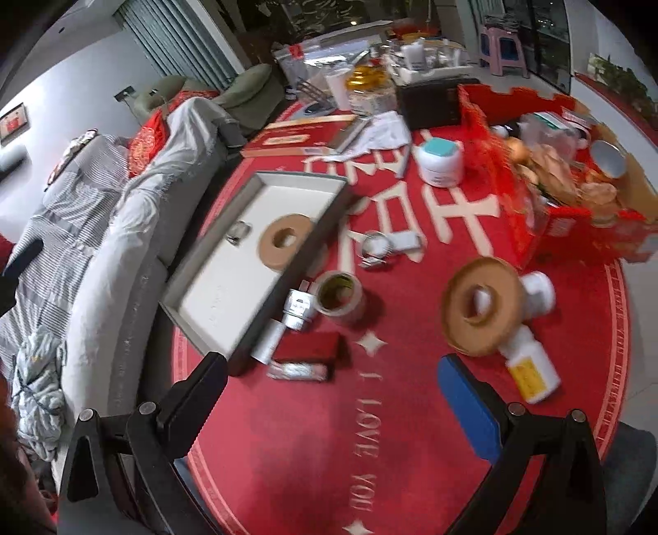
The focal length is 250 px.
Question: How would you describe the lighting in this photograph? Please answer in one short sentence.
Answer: The room is brightly lit.

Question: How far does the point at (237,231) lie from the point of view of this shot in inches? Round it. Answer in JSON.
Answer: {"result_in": 15}

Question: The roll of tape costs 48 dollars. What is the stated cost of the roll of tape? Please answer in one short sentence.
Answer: The stated cost is 48 dollars.

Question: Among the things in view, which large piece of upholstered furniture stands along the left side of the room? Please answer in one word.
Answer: Sofa

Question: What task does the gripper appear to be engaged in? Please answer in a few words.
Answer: Handling or sorting tabletop items

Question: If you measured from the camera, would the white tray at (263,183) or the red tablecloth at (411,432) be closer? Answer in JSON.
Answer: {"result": "red tablecloth"}

